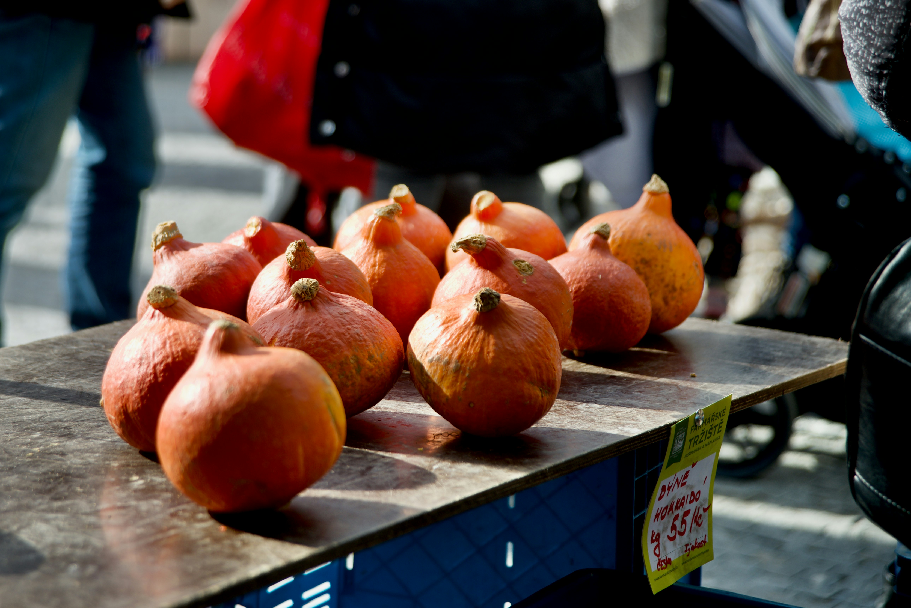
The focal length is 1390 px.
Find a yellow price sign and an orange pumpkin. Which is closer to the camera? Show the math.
Yellow price sign: at (684, 499), depth ≈ 143.2 cm
Orange pumpkin: at (249, 424), depth ≈ 107.4 cm
Comparison: 107.4 < 143.2
Closer to the camera: orange pumpkin
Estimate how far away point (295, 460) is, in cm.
108.5
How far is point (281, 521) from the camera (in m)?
1.110
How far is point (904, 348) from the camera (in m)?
1.234
